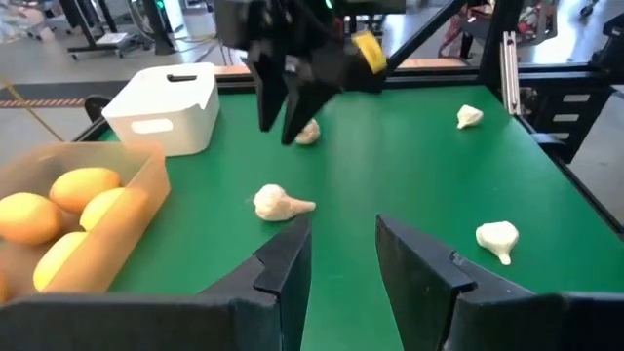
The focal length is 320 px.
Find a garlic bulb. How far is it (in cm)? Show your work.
Location: (497, 234)
Edge pixels: (490, 250), (511, 224)
Size in pixels = √((511 - 490)² + (250 - 224)²) = 33 px
True size ≈ 3.2 cm
Distance = focal length × true size / size in pixels = 320 × 3.2 / 33 = 31.0 cm
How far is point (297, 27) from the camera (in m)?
0.273
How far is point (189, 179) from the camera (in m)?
0.452
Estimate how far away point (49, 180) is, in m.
0.430
